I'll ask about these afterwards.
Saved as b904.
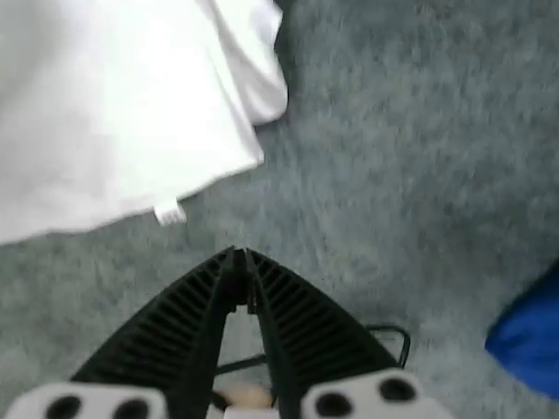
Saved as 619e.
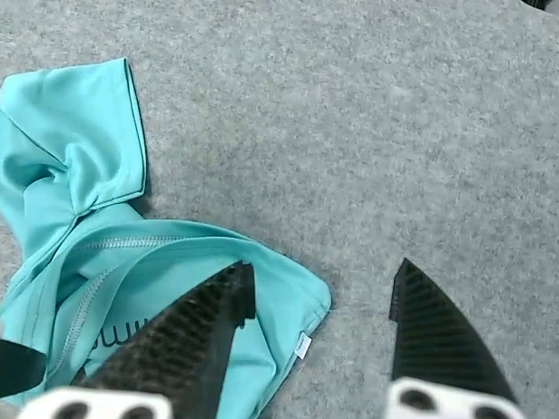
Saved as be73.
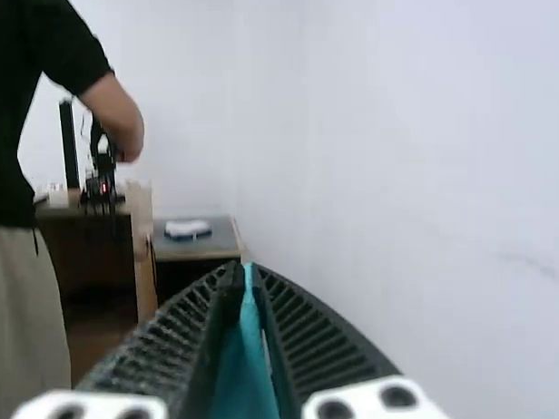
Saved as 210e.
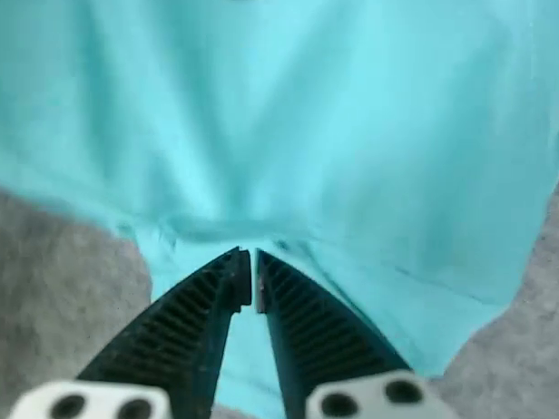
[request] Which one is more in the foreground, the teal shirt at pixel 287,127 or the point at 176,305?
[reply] point at 176,305
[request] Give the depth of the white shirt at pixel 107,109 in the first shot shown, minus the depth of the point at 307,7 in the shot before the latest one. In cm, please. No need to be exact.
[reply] -82
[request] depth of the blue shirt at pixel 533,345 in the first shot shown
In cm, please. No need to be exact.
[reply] 22
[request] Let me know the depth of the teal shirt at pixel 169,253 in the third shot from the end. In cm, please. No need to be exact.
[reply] 28
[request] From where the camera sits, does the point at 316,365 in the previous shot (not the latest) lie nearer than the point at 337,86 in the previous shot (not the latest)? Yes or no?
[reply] Yes.
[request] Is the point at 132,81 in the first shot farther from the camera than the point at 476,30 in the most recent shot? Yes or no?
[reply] Yes.
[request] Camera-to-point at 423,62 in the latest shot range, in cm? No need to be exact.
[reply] 14
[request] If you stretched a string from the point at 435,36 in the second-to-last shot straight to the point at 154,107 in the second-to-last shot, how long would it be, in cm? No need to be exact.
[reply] 101
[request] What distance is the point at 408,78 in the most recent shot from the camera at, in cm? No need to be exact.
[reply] 14
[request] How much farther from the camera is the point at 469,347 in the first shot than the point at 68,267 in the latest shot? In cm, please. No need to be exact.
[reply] 6
